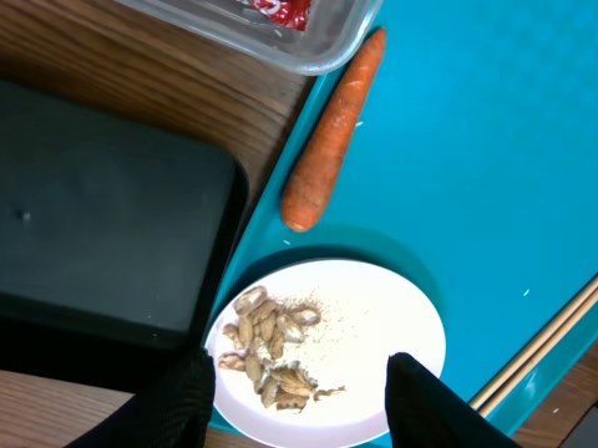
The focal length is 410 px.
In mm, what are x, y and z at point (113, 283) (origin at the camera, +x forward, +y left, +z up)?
(285, 131, -42)

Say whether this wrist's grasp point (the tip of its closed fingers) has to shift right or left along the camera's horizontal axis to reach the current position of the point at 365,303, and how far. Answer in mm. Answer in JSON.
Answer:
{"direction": "right", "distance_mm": 50}

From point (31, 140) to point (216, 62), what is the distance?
121 millimetres

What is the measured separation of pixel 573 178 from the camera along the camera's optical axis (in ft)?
0.937

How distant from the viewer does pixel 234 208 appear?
270mm

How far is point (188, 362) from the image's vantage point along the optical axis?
8.3cm

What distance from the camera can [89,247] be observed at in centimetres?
27.3

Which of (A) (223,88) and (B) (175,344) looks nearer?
(A) (223,88)

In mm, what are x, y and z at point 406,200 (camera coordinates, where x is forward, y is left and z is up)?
(282, -75, 16)

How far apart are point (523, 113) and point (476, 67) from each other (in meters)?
0.047

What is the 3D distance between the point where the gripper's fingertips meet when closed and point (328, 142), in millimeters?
169

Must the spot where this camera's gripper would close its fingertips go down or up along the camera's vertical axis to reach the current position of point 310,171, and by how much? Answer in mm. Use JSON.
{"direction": "up", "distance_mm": 66}

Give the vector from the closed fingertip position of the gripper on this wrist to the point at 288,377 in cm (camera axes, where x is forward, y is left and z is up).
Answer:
(20.9, 0.8, -8.2)

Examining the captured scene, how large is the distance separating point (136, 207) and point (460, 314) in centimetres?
25.8

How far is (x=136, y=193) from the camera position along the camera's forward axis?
0.261m

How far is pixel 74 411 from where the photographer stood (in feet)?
1.096

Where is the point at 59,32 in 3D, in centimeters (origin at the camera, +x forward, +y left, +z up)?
(22.6, 13.5, 10.8)

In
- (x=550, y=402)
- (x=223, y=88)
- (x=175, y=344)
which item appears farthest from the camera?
(x=550, y=402)

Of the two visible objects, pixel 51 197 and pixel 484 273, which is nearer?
pixel 51 197

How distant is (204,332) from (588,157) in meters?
0.298

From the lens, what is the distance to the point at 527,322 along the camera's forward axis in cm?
33.4

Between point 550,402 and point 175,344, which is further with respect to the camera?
point 550,402

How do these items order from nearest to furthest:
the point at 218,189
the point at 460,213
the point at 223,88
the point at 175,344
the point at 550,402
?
the point at 223,88, the point at 218,189, the point at 460,213, the point at 175,344, the point at 550,402

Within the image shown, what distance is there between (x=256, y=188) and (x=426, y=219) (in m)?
0.123

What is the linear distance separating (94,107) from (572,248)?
352mm

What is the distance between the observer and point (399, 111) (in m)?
0.257

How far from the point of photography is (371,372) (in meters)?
0.329
